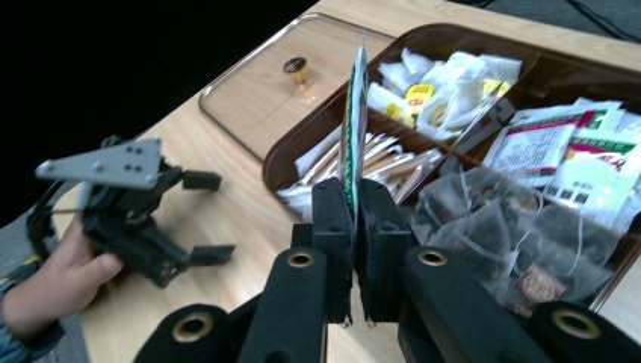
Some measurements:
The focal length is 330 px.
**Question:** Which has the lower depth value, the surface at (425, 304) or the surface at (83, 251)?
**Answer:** the surface at (425, 304)

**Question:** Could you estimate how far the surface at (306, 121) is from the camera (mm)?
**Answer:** 314 millimeters

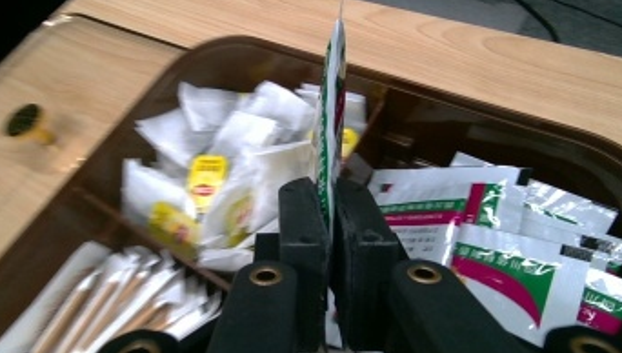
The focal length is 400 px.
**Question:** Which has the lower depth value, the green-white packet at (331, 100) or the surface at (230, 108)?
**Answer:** the green-white packet at (331, 100)

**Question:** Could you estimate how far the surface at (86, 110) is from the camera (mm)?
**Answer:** 319 millimeters

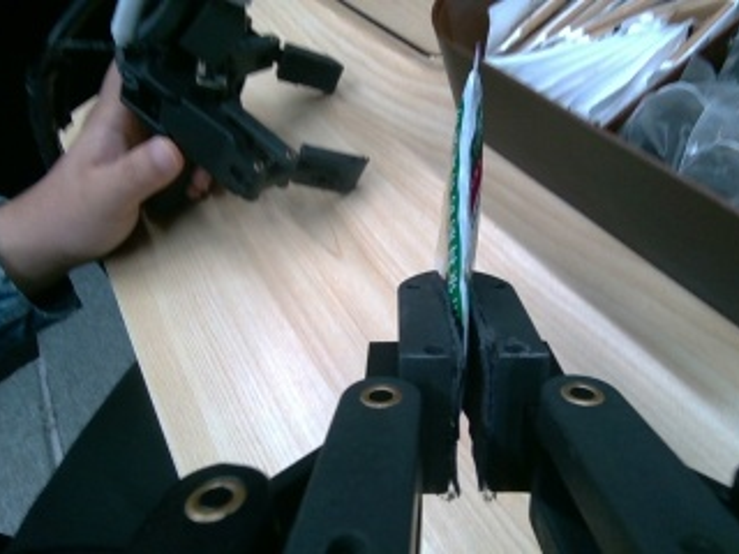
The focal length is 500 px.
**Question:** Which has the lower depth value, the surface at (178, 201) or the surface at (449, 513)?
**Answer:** the surface at (449, 513)

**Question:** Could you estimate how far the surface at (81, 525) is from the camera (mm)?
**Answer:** 336 millimeters

